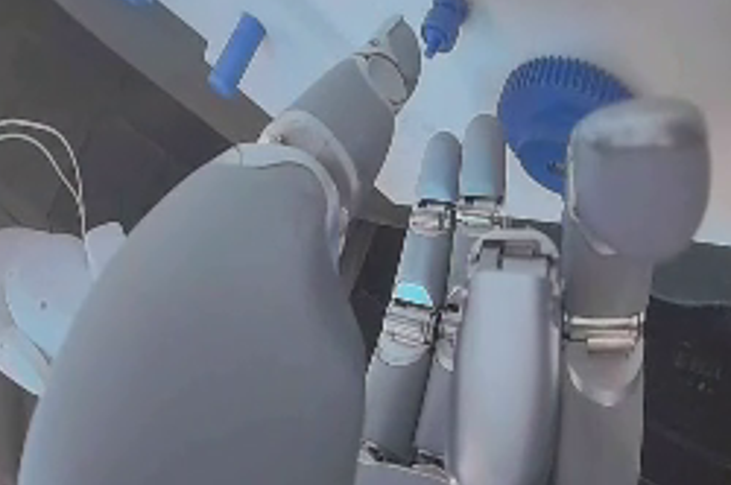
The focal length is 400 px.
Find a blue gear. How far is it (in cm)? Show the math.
Pixel: (559, 106)
Opposite edges: (517, 157), (589, 61)
Span in the image = √((589 - 517)² + (157 - 61)²) = 120 px
Real span ≈ 3.7 cm
Distance = focal length × real span / span in the image = 400 × 3.7 / 120 = 12.3 cm
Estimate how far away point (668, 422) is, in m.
0.495
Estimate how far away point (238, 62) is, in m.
0.204
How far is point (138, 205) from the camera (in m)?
1.164
